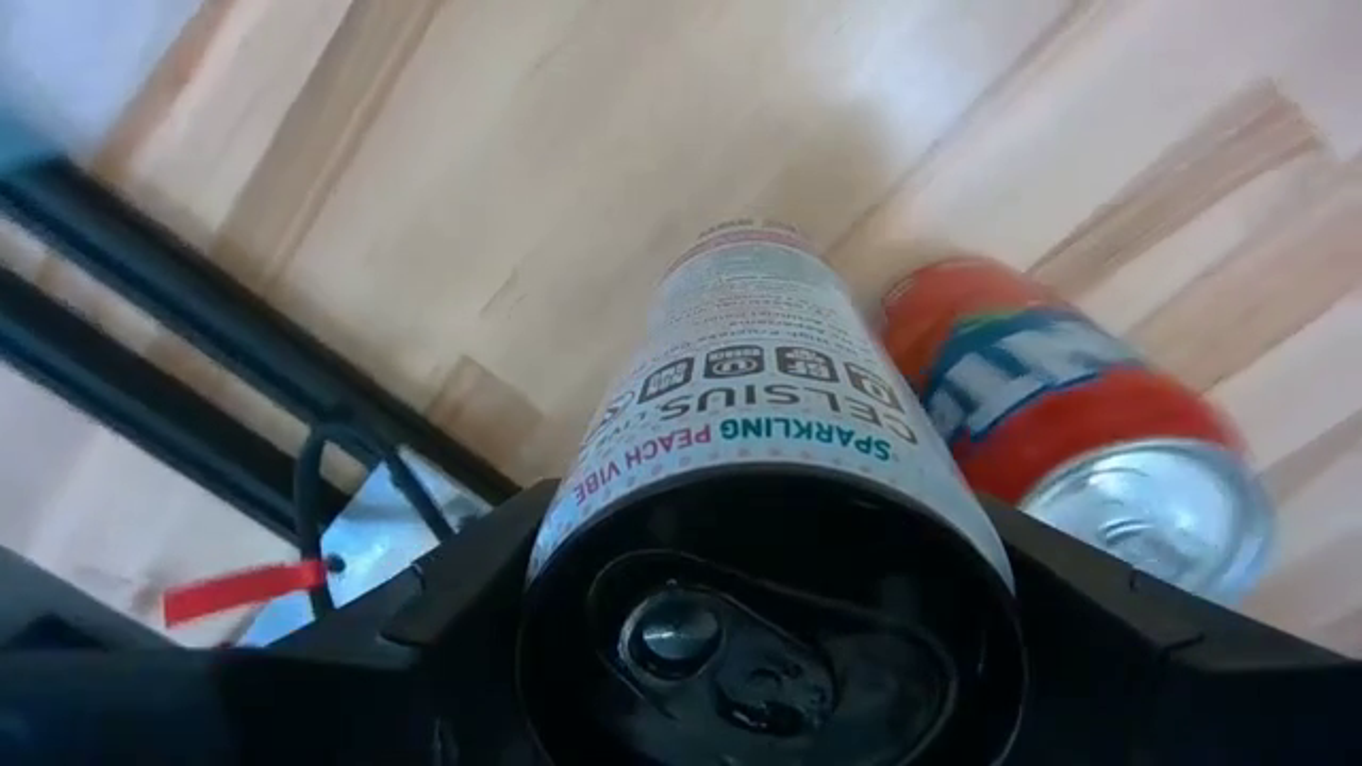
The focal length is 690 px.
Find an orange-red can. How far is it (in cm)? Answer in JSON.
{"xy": [1065, 426], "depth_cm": 13.8}
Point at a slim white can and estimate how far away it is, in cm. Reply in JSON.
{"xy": [769, 405], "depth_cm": 7.6}
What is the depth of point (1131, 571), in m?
0.074
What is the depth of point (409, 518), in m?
0.261
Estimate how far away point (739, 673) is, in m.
0.071
